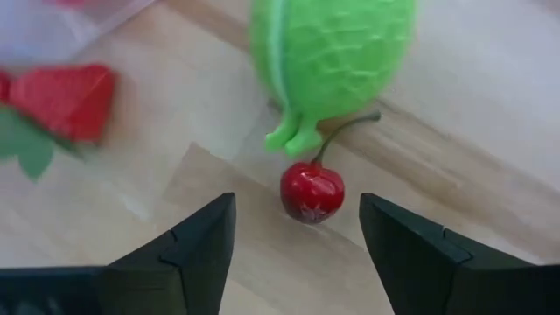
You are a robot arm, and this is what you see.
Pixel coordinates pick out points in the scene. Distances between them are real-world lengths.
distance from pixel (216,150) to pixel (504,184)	11.6 cm
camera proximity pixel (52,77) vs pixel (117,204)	pixel (52,77)
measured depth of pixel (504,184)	10.9 cm
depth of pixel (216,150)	12.3 cm
